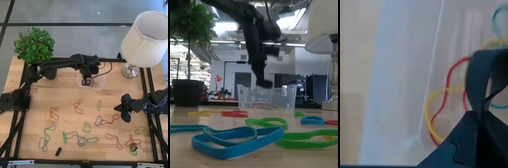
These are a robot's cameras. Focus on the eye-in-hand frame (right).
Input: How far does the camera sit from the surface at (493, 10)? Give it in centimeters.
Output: Maybe 17.6cm.
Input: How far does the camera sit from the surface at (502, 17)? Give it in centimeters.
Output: Maybe 17.4cm.
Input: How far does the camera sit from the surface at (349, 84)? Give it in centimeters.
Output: Maybe 23.0cm.
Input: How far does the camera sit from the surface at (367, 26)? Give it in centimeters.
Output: Maybe 21.7cm.
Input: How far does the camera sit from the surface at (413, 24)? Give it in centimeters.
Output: Maybe 20.2cm.
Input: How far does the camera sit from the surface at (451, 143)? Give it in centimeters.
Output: Maybe 7.2cm.
